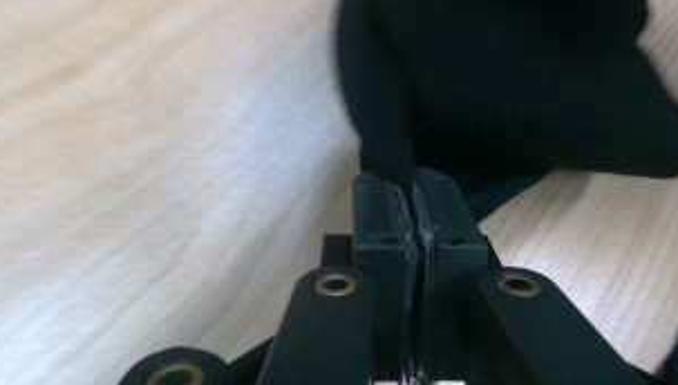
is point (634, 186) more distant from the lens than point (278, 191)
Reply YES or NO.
YES
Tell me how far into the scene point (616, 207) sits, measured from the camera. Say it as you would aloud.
Sixteen centimetres
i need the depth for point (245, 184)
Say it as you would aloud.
Fourteen centimetres
